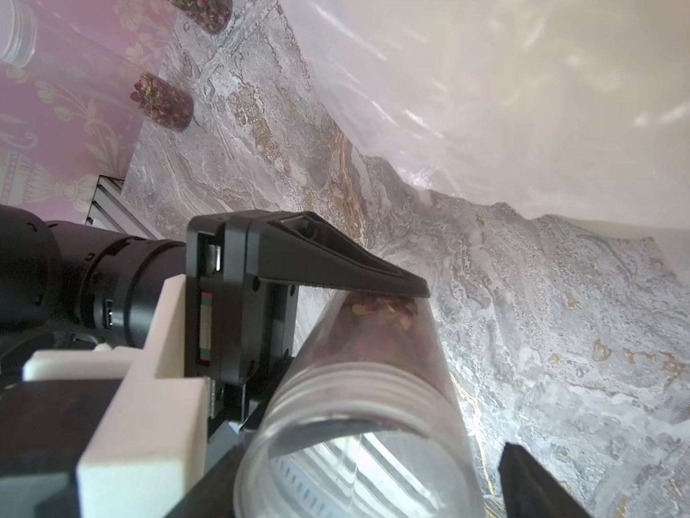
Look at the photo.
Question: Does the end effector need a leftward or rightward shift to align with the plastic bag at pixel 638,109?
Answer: right

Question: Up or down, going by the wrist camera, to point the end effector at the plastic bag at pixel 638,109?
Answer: up

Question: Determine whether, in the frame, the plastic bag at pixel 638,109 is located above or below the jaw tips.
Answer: above

